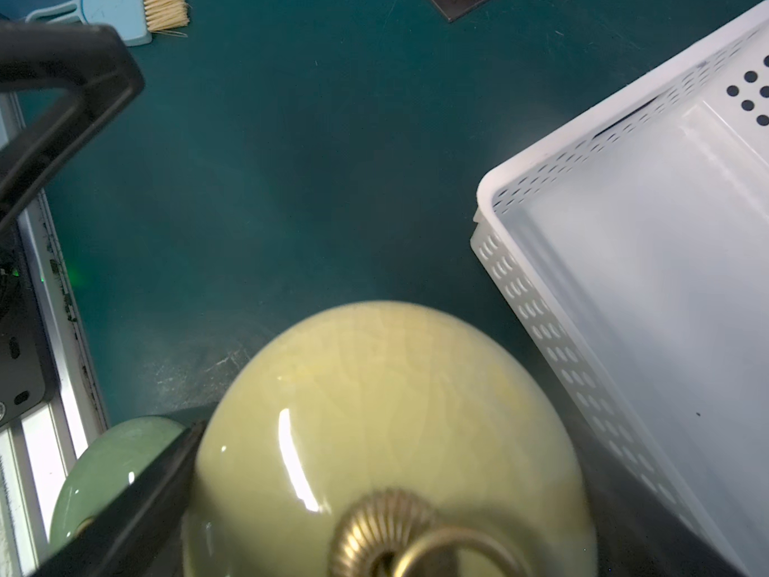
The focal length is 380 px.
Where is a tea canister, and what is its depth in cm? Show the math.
Location: (352, 410)
Opposite edges: (200, 444), (572, 444)
Span in pixels = 572 - 200 = 372 px
Physical span ≈ 7.7 cm
Distance from the camera = focal length × physical span / span in pixels = 380 × 7.7 / 372 = 7.9 cm
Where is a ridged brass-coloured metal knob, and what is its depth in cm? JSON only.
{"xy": [381, 540], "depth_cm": 6.4}
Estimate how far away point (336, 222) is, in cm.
30.7
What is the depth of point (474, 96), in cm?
33.6
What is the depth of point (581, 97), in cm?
33.2
